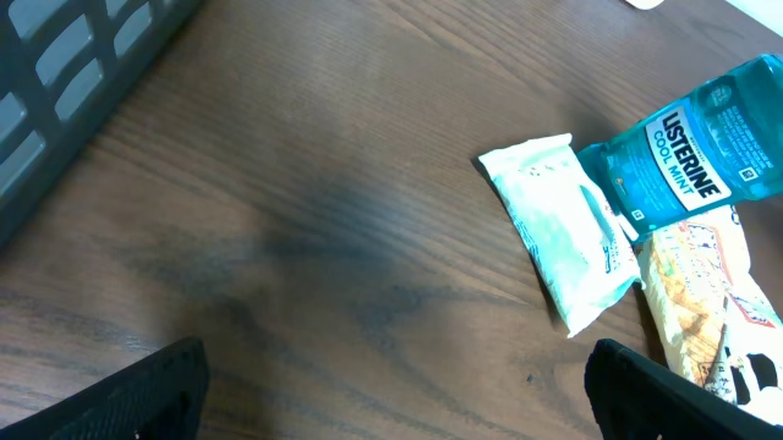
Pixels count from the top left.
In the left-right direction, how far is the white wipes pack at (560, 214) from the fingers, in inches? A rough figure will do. 4 inches to the right
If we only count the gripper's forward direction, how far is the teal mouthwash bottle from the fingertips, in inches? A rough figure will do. approximately 6 inches
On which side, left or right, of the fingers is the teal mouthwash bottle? right
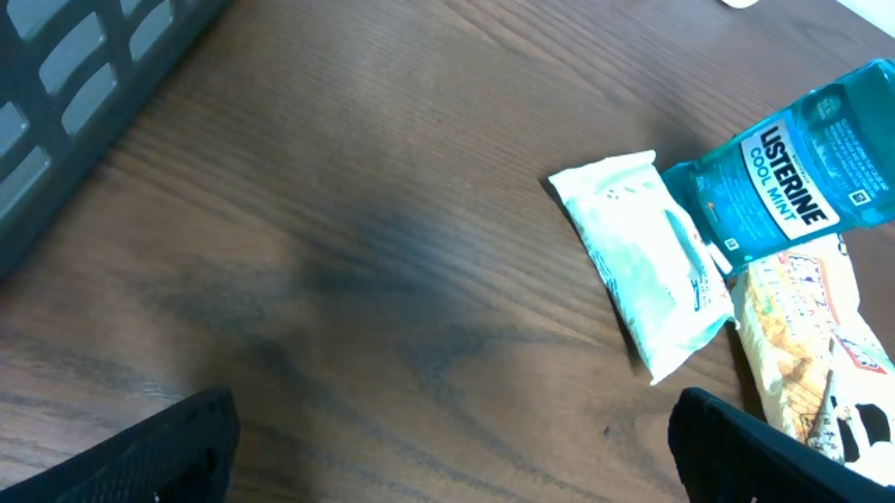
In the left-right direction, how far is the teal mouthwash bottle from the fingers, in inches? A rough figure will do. 7 inches to the right
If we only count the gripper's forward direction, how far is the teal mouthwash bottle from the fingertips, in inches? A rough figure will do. approximately 6 inches
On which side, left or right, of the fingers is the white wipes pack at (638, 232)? right
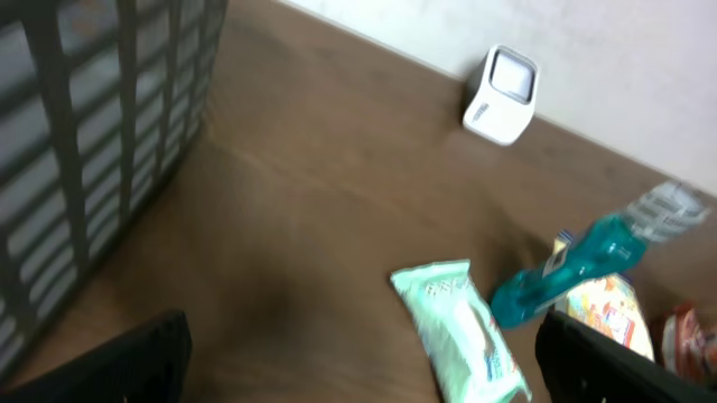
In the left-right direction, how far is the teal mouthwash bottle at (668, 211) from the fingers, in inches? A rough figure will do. 8 inches to the right
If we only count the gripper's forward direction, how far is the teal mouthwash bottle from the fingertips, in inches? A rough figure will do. approximately 5 inches
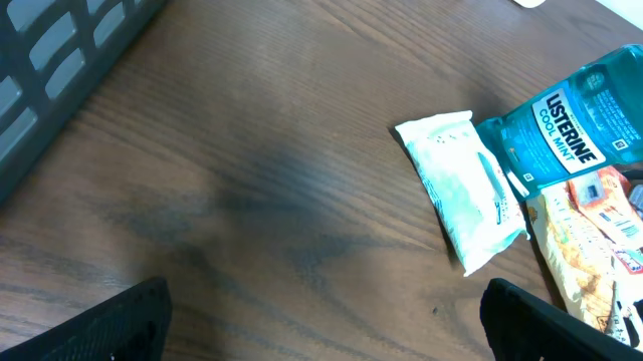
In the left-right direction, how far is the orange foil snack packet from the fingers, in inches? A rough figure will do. 10 inches to the right
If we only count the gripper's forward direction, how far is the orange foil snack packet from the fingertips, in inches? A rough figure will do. approximately 7 inches
